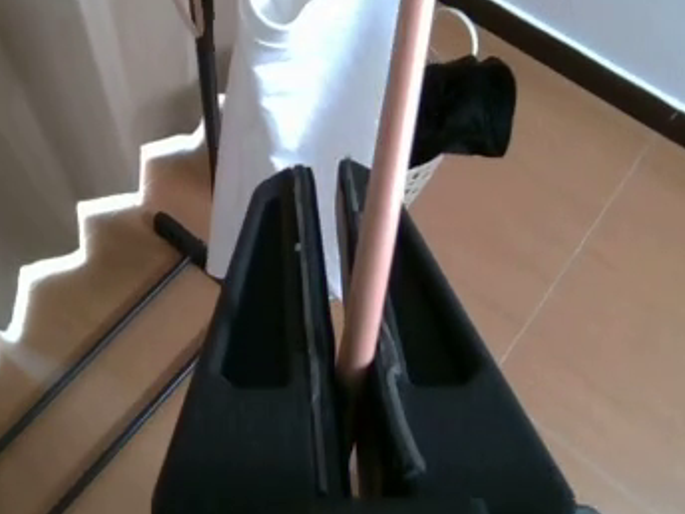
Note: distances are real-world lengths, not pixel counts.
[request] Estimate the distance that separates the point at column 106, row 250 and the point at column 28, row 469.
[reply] 0.46 m
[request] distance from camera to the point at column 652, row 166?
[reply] 1.63 m
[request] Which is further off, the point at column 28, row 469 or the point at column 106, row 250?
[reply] The point at column 106, row 250
